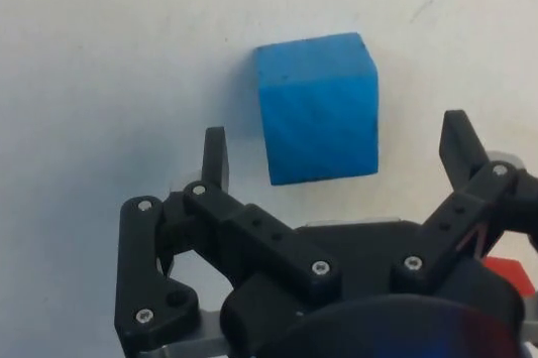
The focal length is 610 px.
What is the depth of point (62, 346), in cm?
41.7
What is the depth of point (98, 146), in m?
0.33
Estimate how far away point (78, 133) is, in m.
0.33
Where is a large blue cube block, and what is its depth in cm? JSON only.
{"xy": [317, 82], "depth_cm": 25.5}
